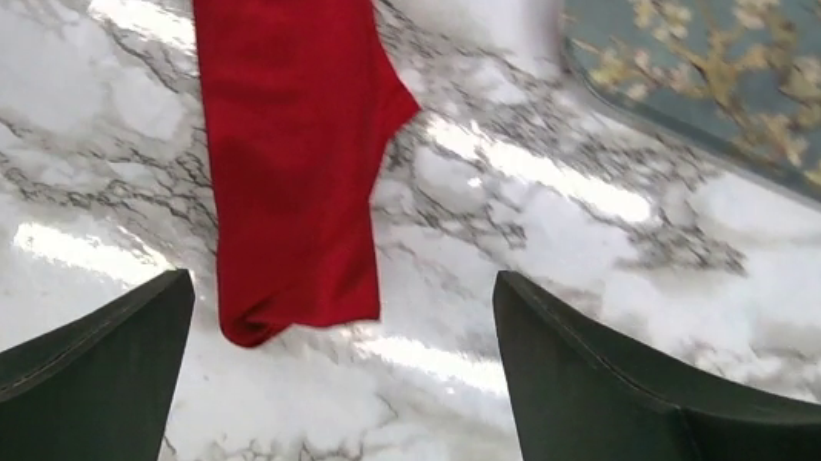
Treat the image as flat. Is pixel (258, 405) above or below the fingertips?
below
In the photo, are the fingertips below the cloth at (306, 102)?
yes
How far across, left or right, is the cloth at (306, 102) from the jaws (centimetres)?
1.7 centimeters left
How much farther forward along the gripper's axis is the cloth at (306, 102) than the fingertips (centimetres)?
10.0 centimeters
